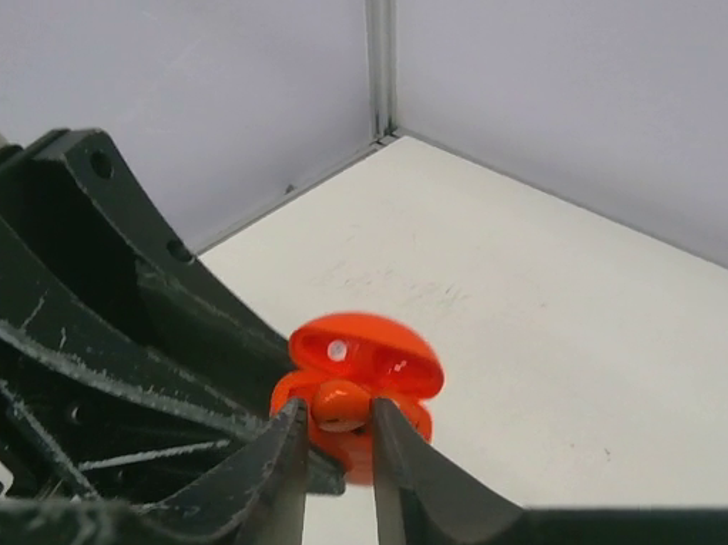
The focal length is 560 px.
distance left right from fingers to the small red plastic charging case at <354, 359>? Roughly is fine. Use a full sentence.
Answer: Measured sideways from the fingers, the position of the small red plastic charging case at <354, 359> is 4 millimeters right.
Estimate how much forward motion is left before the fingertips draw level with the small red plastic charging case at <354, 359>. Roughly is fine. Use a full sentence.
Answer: The gripper's remaining advance to be level with the small red plastic charging case at <354, 359> is 21 millimeters.
